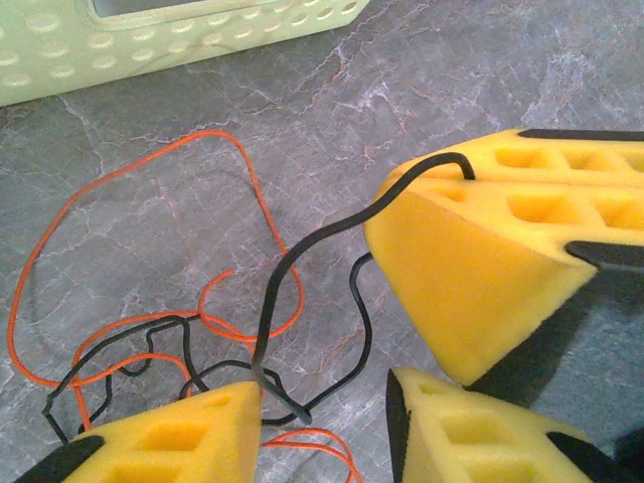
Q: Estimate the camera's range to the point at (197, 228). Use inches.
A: I'd estimate 7.1in.
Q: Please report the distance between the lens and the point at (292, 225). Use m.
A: It's roughly 0.197m from the lens.
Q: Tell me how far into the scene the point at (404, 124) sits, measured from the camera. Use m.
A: Roughly 0.229m from the viewpoint.
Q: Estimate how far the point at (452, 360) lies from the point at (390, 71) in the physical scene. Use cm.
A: I get 19.9cm.
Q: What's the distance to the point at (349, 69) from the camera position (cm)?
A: The camera is 21.9cm from the point at (349, 69).
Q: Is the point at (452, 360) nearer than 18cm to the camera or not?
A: yes
